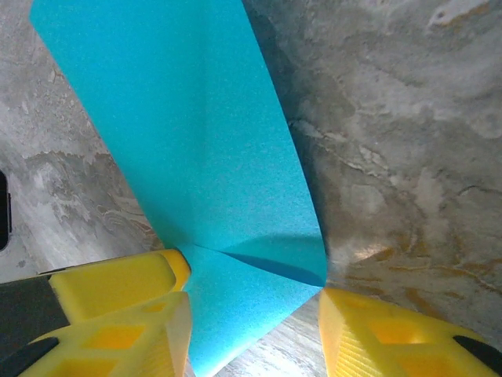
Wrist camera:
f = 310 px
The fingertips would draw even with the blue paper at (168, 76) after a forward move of 42 millimeters.
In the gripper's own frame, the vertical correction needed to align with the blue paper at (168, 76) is 62 millimeters up.
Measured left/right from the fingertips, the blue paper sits 30 millimeters to the left.
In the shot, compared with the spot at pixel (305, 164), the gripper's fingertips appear lower.
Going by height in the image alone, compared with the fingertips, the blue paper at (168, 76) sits higher.
